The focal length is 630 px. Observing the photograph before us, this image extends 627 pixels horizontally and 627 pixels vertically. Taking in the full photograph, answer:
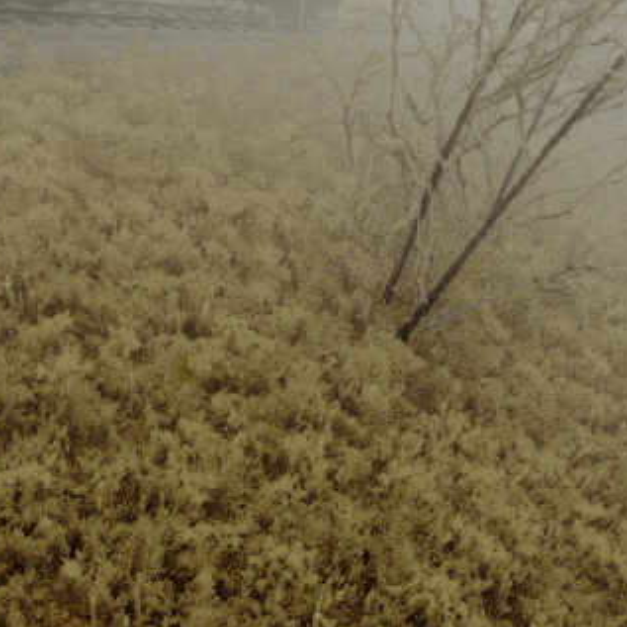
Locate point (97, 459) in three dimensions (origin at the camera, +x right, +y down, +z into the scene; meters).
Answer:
(-1.95, 1.31, 5.82)

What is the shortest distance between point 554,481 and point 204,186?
7030 millimetres

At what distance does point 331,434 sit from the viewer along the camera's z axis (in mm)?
6845

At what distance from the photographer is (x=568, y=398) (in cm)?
876

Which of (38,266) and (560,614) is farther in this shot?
(38,266)

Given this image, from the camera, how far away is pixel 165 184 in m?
11.2

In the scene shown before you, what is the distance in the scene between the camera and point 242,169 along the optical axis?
493 inches

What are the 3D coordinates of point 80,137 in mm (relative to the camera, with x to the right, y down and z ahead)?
(-4274, -3245, 11497)

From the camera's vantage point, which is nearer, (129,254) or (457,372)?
(129,254)

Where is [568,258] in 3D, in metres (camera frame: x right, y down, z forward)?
(2.94, -0.65, 7.23)

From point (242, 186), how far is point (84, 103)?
4664mm

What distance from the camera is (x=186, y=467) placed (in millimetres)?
6019

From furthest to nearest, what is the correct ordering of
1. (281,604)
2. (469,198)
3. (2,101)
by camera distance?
(469,198) > (2,101) > (281,604)

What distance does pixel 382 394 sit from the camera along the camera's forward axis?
7444mm

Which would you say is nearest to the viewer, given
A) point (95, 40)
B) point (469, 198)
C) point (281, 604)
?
point (281, 604)

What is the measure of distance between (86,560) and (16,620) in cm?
74

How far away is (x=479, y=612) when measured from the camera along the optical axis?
5.48 metres

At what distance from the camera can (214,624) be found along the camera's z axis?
186 inches

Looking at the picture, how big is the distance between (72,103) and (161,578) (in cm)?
1054

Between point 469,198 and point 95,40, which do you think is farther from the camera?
point 95,40

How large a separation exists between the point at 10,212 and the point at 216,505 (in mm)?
5070

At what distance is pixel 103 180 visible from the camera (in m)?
9.71

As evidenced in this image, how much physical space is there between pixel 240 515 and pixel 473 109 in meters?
5.19
